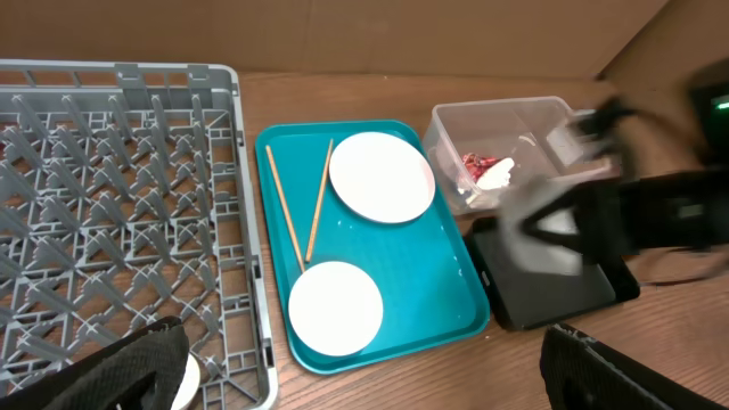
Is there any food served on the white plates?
No, they're empty.

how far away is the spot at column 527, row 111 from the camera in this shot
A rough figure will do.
Roughly 735 mm from the viewpoint.

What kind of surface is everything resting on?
Everything rests on a brown wood-grain surface.

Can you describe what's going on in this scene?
A grey dish rack stands on the left, next to a teal tray holding two white round plates and a pair of slender sticks. To the right are a clear plastic bin with something red and white inside and a black tray, with a blurry black robotic device reaching in above them. Dark gripper fingers show at the bottom edge of the view.

